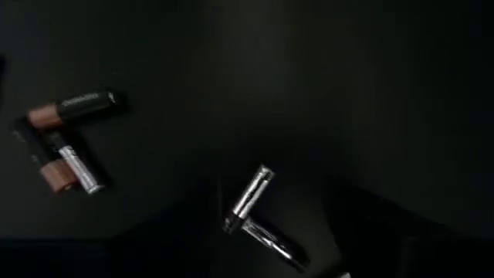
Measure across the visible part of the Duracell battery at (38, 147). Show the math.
True span ≈ 4.9 cm
Endpoints: (17, 119), (68, 188)
Span in pixels = sqrt((68 - 17)^2 + (188 - 119)^2) = 86 px
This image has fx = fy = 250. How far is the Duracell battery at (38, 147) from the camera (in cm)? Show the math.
Distance from the camera = focal length * true span / span in pixels = 250 * 4.9 / 86 = 14.2 cm
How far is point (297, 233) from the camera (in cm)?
14.9
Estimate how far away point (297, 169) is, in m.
0.148
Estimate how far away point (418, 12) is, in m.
0.142
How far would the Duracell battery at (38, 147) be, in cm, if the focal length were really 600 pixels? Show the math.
Distance from the camera = focal length * true span / span in pixels = 600 * 4.9 / 86 = 34.2 cm
